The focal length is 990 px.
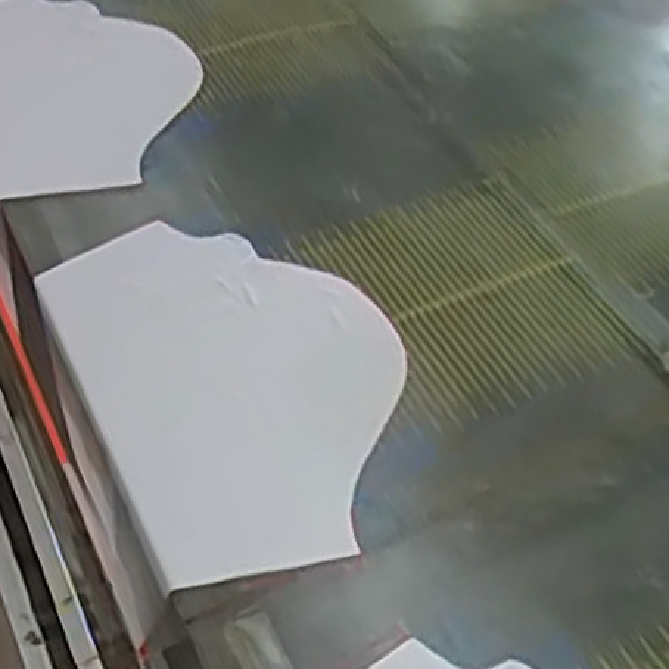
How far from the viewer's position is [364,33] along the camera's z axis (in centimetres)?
125.4

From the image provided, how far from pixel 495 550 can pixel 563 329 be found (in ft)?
0.88

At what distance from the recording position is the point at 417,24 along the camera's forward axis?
1.50m

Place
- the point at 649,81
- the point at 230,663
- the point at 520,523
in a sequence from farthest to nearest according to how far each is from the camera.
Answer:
the point at 649,81 > the point at 520,523 > the point at 230,663

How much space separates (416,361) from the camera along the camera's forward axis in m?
0.97

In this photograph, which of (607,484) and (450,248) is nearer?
(607,484)

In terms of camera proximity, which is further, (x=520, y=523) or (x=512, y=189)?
(x=512, y=189)

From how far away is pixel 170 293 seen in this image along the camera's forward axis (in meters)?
0.97

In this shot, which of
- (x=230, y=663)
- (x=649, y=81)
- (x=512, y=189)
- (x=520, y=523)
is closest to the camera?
(x=230, y=663)

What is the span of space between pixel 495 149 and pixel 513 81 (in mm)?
133

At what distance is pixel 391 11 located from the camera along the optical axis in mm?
1477

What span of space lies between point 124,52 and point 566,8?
25.96 inches

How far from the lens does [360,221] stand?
107.8 cm

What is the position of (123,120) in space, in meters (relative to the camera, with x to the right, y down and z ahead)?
(-0.272, -0.276, 1.260)

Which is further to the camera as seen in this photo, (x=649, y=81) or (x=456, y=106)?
(x=649, y=81)

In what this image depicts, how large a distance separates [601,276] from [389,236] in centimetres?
23.1

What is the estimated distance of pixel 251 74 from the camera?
1231 mm

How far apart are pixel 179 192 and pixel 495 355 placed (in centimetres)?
38.4

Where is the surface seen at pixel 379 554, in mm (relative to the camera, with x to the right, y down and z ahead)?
(36, 179, 821)

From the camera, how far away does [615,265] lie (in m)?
1.09

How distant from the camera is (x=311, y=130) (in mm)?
1203

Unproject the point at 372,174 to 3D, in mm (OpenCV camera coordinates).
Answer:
(44, -190, 1182)

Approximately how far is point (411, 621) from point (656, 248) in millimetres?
552
